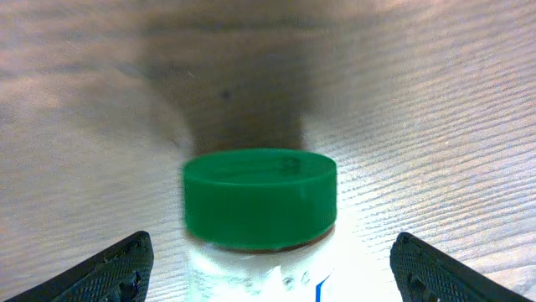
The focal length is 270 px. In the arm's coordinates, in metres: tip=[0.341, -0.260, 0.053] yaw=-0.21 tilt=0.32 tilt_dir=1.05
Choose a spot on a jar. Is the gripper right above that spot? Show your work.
Jar: pixel (261, 191)
Spot straight below the gripper: (267, 247)
Gap right in the picture ≈ -0.002 m
Gap up in the picture ≈ 0.021 m
Picture right, in the arm's axes = (cos(yaw), sin(yaw)) = (cos(-0.21), sin(-0.21)) = (0.978, -0.208)
Picture up, in the arm's axes = (-sin(yaw), cos(yaw)) = (0.208, 0.978)
Move = gap right * picture right + gap up * picture up = -0.002 * (0.978, -0.208) + 0.021 * (0.208, 0.978) = (0.002, 0.021) m
New position = tip + move = (0.341, -0.260) + (0.002, 0.021) = (0.343, -0.239) m
Distance to move = sqrt(0.002^2 + 0.021^2) = 0.021 m
Lined up (within 0.02 m)? 0.021 >= 0.02, so no
